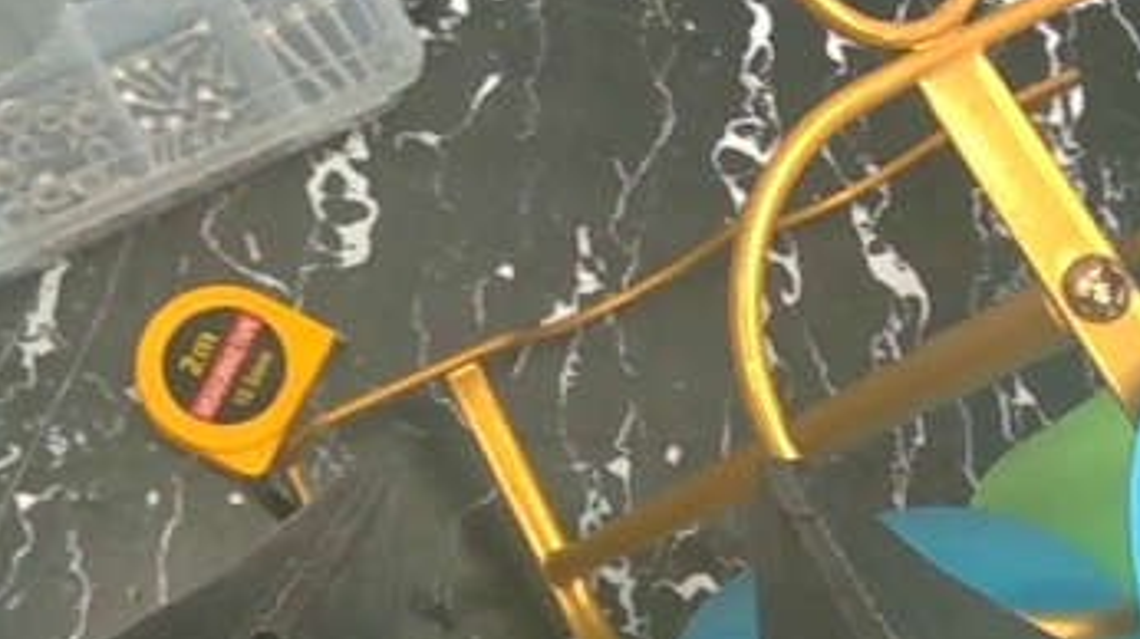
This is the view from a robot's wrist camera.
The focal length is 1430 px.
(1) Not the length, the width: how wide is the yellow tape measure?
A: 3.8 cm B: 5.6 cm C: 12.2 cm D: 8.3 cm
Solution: B
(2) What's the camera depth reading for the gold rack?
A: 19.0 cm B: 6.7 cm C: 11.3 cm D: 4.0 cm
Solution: A
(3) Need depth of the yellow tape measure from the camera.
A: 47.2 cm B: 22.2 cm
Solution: A
